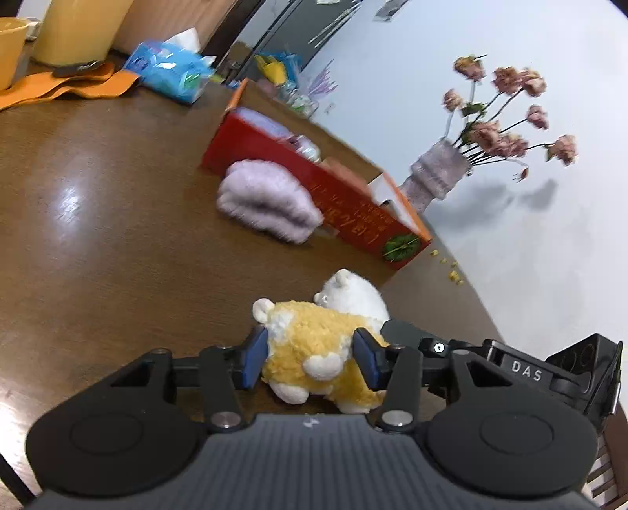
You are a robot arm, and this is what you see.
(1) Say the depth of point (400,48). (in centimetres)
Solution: 141.5 cm.
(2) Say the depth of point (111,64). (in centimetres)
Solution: 26.1 cm.
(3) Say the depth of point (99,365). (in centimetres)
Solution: 11.0 cm.
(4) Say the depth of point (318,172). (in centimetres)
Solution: 30.1 cm.
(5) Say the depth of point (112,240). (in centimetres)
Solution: 16.0 cm.
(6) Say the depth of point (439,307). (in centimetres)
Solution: 46.5 cm.
